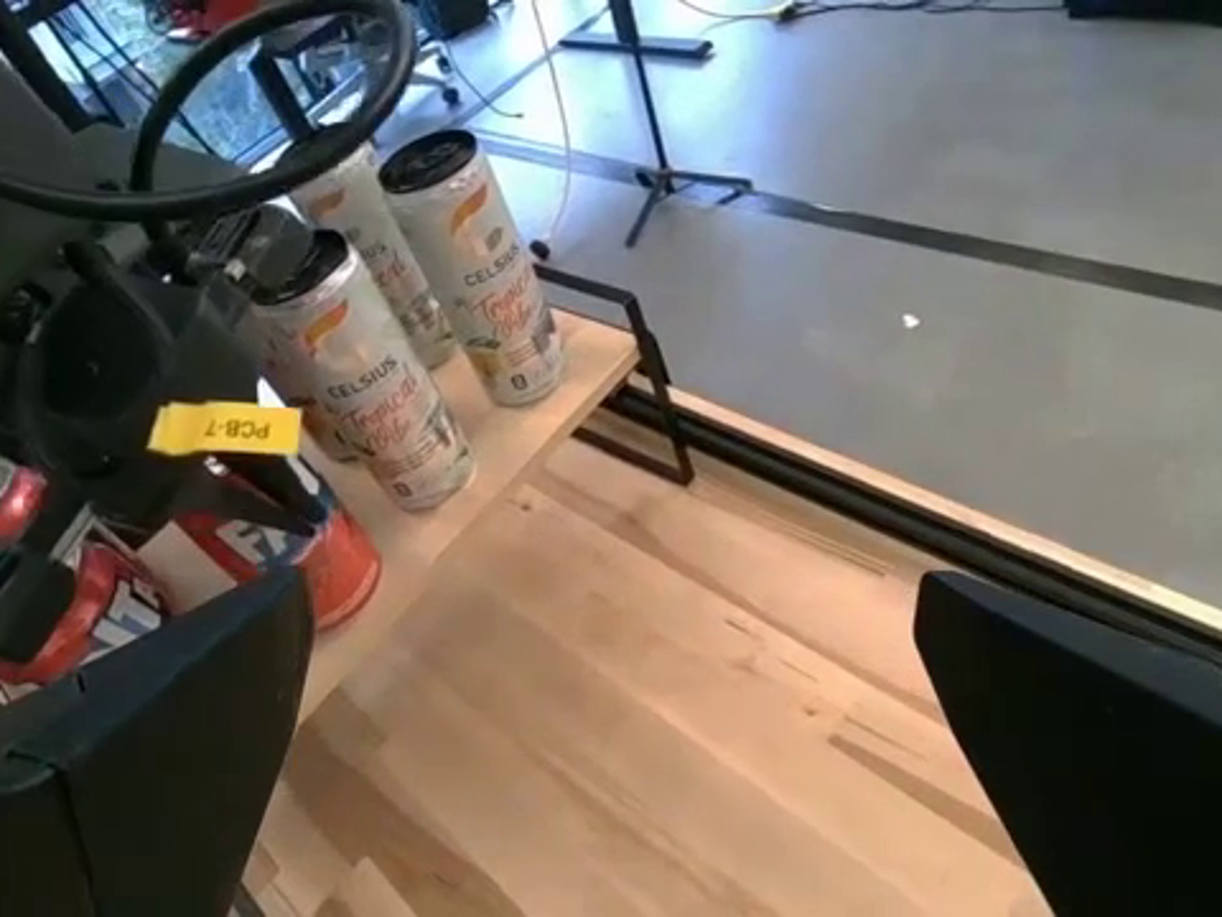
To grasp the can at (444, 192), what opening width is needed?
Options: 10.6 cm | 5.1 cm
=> 5.1 cm
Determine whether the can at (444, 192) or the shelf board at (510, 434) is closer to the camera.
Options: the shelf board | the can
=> the can
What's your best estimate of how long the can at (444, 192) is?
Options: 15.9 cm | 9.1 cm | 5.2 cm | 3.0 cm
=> 15.9 cm
